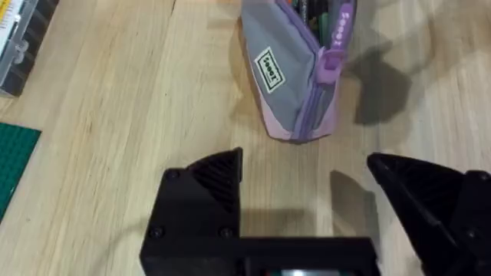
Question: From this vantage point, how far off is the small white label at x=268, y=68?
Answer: Around 25.9 centimeters.

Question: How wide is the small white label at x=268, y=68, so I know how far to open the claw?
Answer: I'd put it at 1.9 centimeters.

